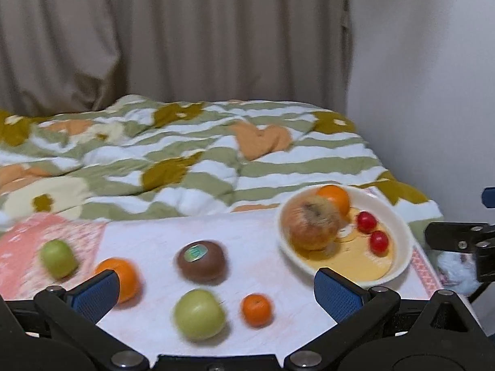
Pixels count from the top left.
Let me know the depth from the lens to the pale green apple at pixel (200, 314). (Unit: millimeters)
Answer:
approximately 283 millimeters
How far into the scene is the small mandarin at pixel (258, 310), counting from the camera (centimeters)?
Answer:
approximately 30.3 centimeters
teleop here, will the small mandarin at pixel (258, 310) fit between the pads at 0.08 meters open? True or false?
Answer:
true
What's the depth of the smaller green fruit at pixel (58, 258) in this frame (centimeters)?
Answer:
approximately 35.5 centimeters
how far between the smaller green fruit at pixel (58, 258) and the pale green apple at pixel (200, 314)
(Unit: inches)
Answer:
approximately 8.2 inches
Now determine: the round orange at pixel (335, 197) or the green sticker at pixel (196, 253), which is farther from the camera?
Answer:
the round orange
